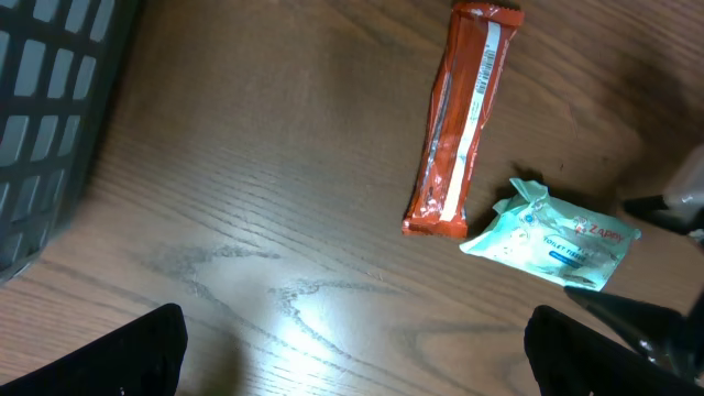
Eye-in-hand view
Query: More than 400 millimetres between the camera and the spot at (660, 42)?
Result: No.
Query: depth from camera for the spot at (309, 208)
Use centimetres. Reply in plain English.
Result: The depth of the spot at (309, 208) is 28.7 centimetres.
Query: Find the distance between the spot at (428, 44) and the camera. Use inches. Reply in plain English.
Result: The spot at (428, 44) lies at roughly 10.6 inches from the camera.
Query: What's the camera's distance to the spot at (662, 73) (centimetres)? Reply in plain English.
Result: In camera coordinates, the spot at (662, 73) has a depth of 28.4 centimetres.
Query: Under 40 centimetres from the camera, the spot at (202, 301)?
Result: Yes.
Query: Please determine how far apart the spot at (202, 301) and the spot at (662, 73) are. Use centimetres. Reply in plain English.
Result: Measured in 3D, the distance from the spot at (202, 301) to the spot at (662, 73) is 41.8 centimetres.
